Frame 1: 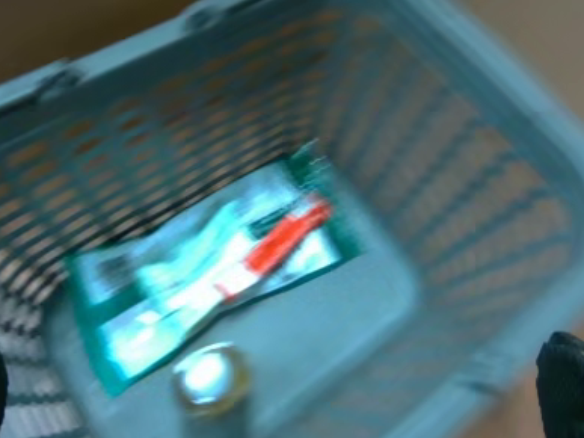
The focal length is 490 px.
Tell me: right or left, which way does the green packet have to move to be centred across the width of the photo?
Right.

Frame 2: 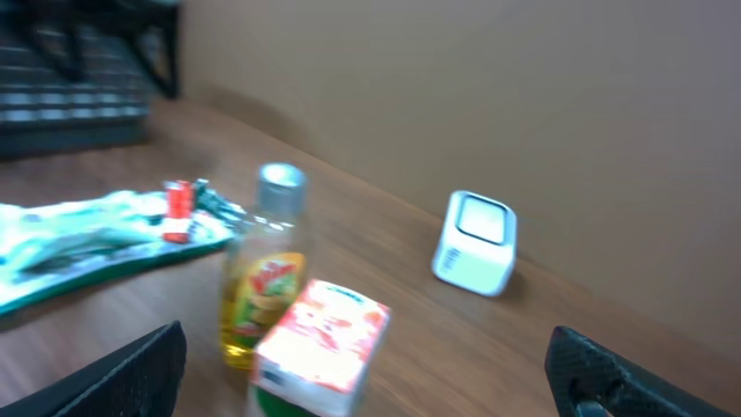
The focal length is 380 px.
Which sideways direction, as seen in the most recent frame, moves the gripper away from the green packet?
Right.

